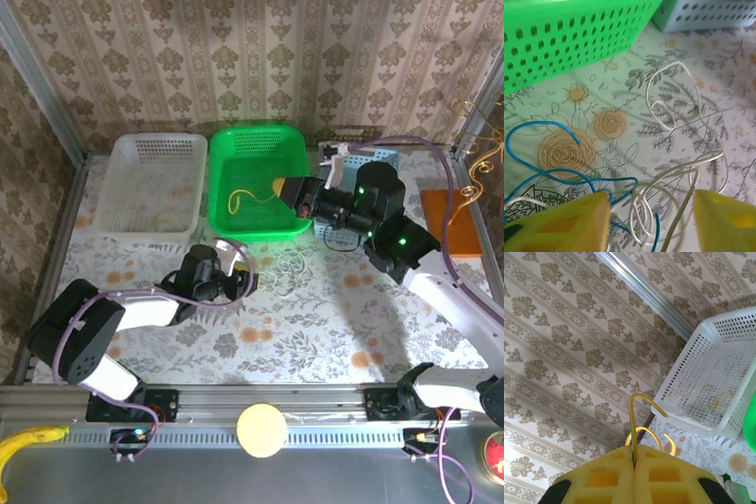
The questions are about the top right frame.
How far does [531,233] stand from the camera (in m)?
0.06

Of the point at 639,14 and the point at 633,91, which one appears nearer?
the point at 639,14

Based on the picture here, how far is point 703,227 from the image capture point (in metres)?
0.08

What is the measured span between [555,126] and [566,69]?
0.05 meters

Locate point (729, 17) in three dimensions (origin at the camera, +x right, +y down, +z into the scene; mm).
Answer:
(140, -153, 276)

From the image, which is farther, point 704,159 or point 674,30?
point 674,30

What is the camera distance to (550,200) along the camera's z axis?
13.6cm

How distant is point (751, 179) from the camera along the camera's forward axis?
0.18 metres

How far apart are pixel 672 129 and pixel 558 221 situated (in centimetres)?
13.3

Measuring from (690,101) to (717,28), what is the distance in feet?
0.53

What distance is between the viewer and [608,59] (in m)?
0.21

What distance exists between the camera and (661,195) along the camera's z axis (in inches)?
6.14

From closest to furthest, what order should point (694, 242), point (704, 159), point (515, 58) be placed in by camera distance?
point (515, 58) → point (694, 242) → point (704, 159)

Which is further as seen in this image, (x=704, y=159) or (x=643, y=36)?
(x=643, y=36)

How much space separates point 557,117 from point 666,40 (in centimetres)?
16.4

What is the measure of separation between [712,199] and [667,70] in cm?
17.2

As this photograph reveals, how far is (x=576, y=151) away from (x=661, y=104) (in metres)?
0.09

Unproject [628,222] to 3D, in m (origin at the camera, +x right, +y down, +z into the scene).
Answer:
(-0.001, 0.067, 0.141)

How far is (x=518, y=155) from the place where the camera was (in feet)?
0.47

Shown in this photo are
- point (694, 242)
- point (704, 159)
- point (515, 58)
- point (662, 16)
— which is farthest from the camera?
point (662, 16)

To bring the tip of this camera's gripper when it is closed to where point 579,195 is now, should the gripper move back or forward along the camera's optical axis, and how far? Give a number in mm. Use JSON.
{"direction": "forward", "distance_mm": 49}

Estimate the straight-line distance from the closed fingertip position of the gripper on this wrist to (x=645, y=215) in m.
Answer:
0.06

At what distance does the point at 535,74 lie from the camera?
150mm

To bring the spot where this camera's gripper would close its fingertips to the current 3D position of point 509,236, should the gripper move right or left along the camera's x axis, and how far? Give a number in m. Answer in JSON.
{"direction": "left", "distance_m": 0.045}

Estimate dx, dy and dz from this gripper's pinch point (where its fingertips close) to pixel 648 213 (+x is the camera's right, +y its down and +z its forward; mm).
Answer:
(4, 29, 54)

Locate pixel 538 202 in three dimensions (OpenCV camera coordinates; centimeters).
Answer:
(-5.8, 4.8, 13.4)

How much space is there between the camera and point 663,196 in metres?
0.16
